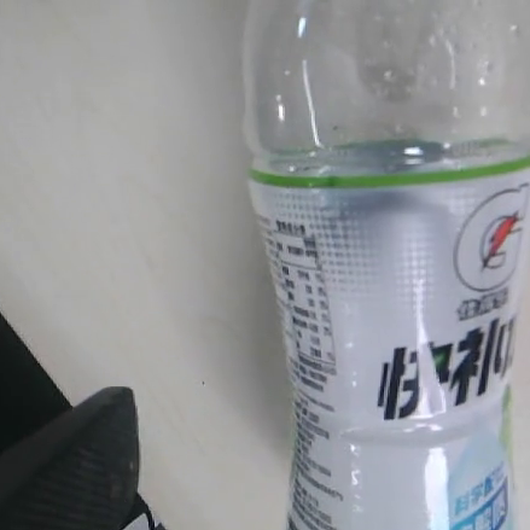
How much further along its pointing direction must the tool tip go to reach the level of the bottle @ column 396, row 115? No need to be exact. Around 3 inches
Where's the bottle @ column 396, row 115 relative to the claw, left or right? Right
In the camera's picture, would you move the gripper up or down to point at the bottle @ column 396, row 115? Up
